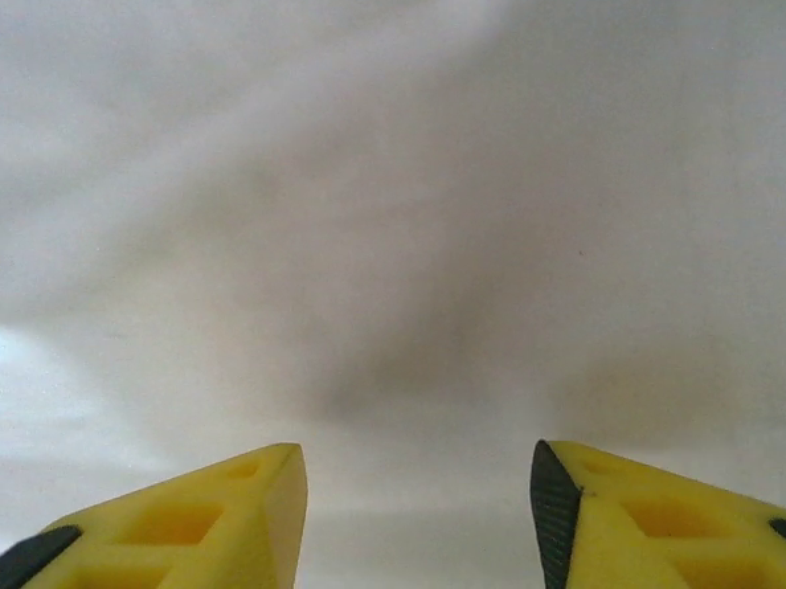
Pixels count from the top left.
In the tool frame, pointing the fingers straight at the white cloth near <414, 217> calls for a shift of 0.1 centimetres to the left and 4.1 centimetres up.
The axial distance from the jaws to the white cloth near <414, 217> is 1.7 centimetres.
